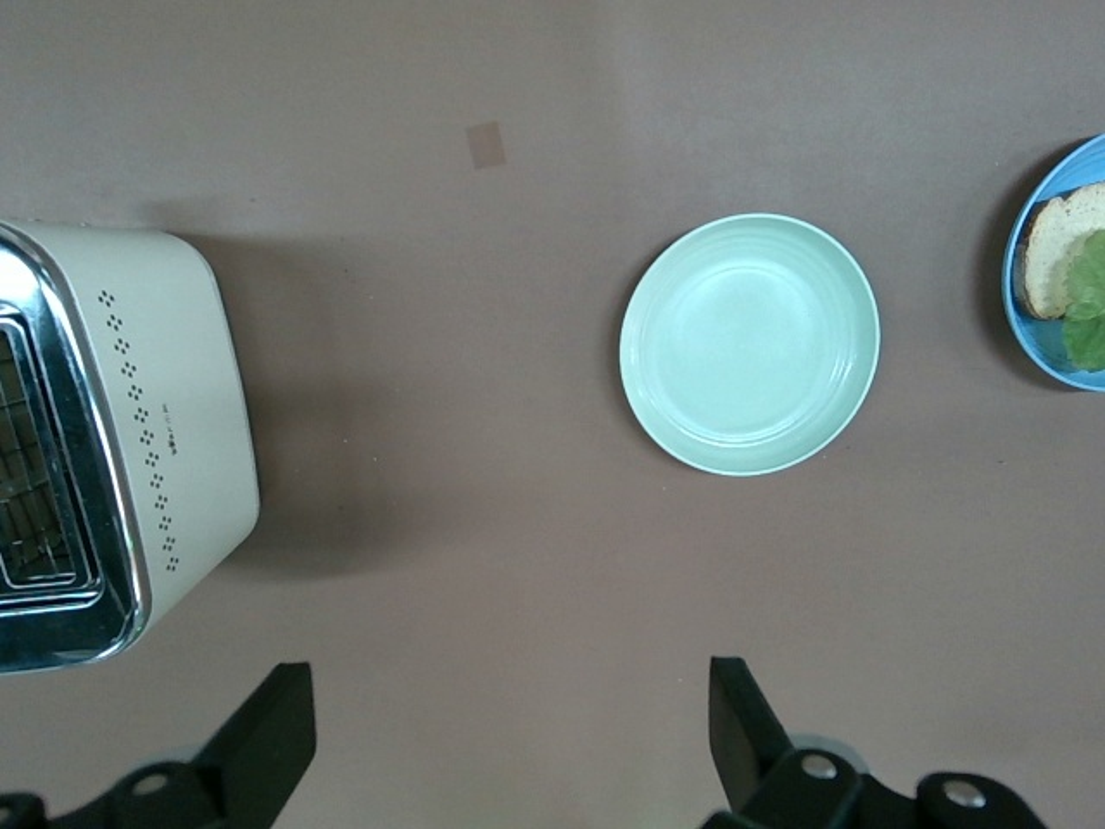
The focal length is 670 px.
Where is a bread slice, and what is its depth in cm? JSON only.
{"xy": [1064, 223], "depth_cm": 49.8}
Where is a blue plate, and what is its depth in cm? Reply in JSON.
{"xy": [1048, 335], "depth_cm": 52.1}
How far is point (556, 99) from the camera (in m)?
0.482
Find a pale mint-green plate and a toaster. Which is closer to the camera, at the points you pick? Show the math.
Pale mint-green plate: pixel (750, 329), depth ≈ 51.9 cm
Toaster: pixel (128, 474), depth ≈ 36.5 cm
Depths: 36.5 < 51.9
Closer: toaster
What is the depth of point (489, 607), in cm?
57.5
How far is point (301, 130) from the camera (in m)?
0.481
